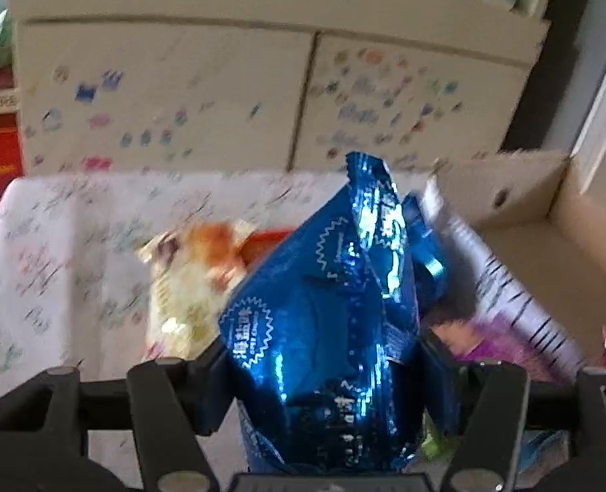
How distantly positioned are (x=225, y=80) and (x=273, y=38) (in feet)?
0.18

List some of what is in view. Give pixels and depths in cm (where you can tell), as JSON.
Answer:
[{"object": "yellow-orange bag", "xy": [197, 287], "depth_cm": 25.7}, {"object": "purple striped pack", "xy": [503, 314]}, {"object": "white flowered cloth", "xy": [37, 254], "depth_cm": 34.1}, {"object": "shiny blue foil snack bag", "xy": [337, 307], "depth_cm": 11.4}]

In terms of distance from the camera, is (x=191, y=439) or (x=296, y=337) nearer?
(x=191, y=439)

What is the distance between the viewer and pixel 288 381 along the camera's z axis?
0.359ft

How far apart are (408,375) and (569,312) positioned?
0.33 metres

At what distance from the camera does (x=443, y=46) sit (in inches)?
17.98

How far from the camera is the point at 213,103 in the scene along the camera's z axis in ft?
1.42

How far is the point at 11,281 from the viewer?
31.6 cm

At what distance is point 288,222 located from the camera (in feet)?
1.43

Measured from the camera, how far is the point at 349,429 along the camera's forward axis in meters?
0.11

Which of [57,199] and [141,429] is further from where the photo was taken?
[57,199]

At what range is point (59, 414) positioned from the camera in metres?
0.08

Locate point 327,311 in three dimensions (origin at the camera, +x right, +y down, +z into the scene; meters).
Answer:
(0.005, 0.015, 0.114)

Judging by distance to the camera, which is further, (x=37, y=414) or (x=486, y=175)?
(x=486, y=175)

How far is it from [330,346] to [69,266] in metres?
0.29

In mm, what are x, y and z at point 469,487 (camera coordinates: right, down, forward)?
(22, 33, 59)

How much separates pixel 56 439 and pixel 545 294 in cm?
40.5

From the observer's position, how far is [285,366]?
111 millimetres
